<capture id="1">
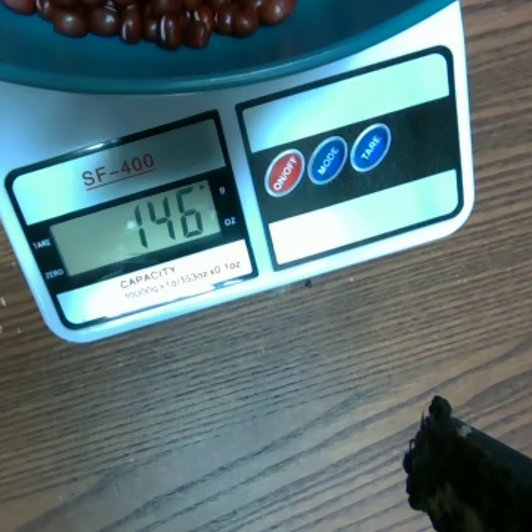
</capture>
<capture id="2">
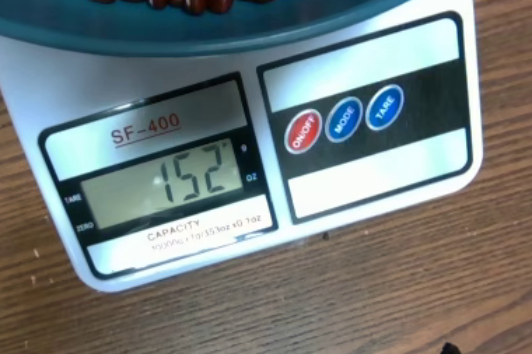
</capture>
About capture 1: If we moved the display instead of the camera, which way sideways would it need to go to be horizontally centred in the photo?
Right
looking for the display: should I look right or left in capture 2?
Left
